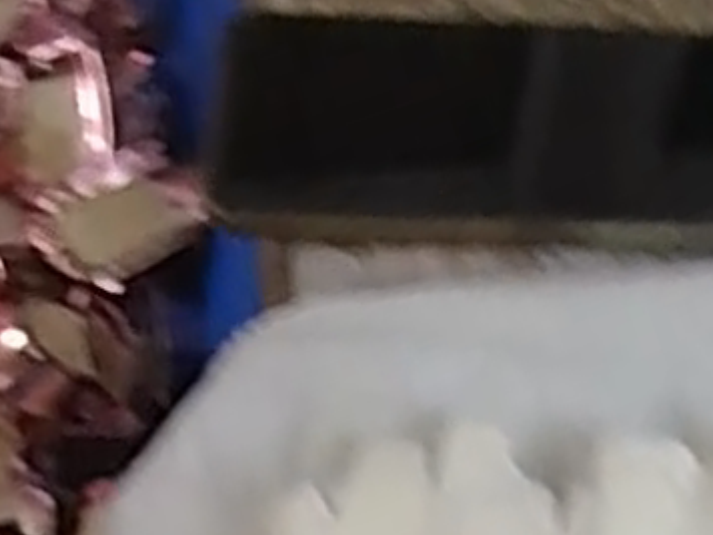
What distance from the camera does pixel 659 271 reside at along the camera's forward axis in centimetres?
36.7

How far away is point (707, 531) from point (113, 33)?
397 millimetres

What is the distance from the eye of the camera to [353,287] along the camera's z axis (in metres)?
0.37

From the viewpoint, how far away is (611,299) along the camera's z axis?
1.185ft

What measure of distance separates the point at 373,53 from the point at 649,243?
0.324 ft

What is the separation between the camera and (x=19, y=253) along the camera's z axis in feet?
1.67

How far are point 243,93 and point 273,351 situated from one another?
0.281 ft

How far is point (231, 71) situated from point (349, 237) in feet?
0.23

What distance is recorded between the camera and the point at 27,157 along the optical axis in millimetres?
529

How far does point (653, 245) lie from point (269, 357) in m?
0.10

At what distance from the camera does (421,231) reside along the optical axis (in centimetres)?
37.6

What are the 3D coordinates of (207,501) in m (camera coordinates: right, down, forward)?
(-0.035, 0.055, 0.349)

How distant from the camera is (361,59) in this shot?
0.41 meters

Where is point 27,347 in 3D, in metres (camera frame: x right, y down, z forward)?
(-0.104, 0.025, 0.470)

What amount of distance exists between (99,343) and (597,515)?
0.773 ft

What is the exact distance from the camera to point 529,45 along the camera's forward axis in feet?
1.34

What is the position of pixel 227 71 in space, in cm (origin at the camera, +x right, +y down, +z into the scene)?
(-3.7, -5.6, 41.2)

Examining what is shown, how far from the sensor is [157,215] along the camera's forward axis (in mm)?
521
